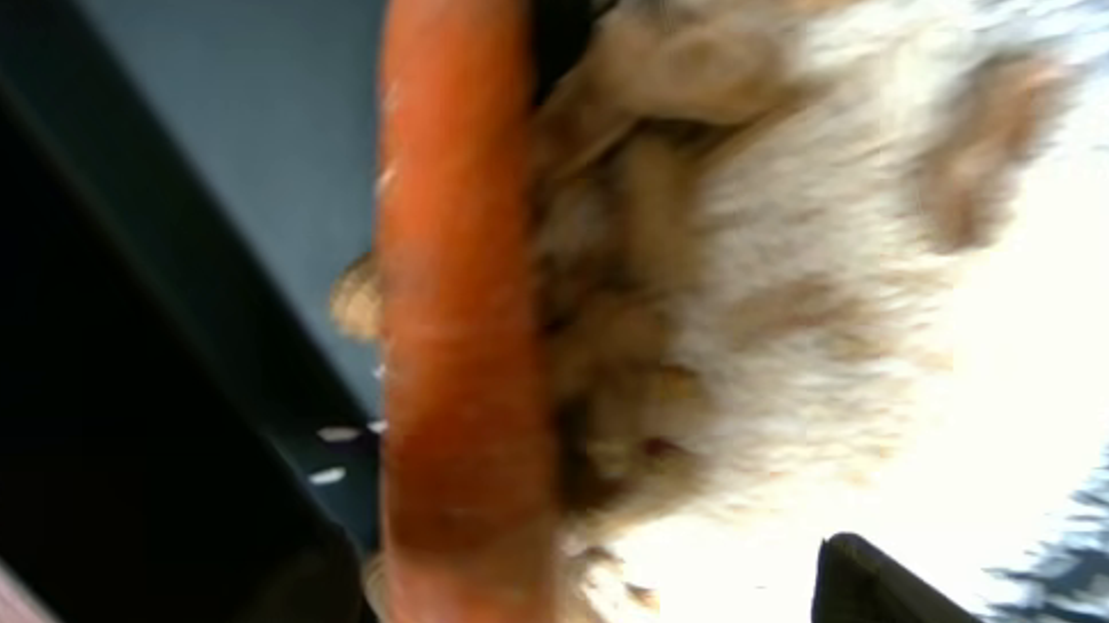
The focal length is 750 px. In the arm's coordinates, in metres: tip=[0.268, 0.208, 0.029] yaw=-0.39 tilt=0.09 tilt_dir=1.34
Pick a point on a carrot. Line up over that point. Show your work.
Carrot: pixel (473, 511)
Where the gripper would land: (584, 472)
Gap right in the image ≈ -0.014 m
Gap up in the image ≈ 0.006 m, after correcting for the viewing angle (in raw pixels, the point is below the landing spot)
Image right, in the arm's axes = (cos(yaw), sin(yaw)) = (cos(-0.39), sin(-0.39)) = (0.925, -0.380)
Image up, in the arm's axes = (-sin(yaw), cos(yaw)) = (0.380, 0.925)
Move = gap right · image right + gap up · image up = -0.014 · (0.925, -0.380) + 0.006 · (0.380, 0.925) = (-0.011, 0.011) m
Goal = tip + move = (0.268, 0.208) + (-0.011, 0.011) = (0.257, 0.219) m
Distance to move = √((-0.011)² + 0.011²) = 0.016 m
Lined up before moving (within 0.02 m)? 0.016 < 0.02, so yes
